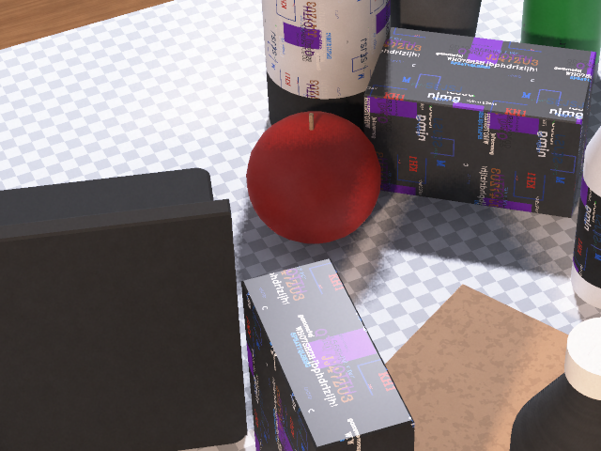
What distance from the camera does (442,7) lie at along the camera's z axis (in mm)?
911

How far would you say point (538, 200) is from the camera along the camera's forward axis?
2.856ft

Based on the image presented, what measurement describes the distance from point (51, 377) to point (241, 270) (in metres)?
0.194

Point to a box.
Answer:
(480, 119)

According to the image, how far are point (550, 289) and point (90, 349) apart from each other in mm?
283

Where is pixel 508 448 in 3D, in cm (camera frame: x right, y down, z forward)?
(9.9, 10.6, 72.1)

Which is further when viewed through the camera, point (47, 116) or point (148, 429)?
point (47, 116)

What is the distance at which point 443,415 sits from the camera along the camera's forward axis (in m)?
0.737

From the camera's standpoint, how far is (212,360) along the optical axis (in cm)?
68.8

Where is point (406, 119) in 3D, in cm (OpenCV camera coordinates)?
(6.0, -6.0, 85.7)

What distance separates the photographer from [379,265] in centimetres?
85.1

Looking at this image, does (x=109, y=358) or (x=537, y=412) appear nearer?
(x=537, y=412)

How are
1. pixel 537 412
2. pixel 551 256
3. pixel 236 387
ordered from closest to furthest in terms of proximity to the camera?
pixel 537 412 < pixel 236 387 < pixel 551 256

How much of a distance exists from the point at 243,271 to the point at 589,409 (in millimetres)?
326

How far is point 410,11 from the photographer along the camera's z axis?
3.012ft

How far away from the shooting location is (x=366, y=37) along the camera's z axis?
34.66 inches

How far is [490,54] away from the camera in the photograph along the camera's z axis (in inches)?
34.54

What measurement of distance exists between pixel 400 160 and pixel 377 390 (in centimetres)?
32.7
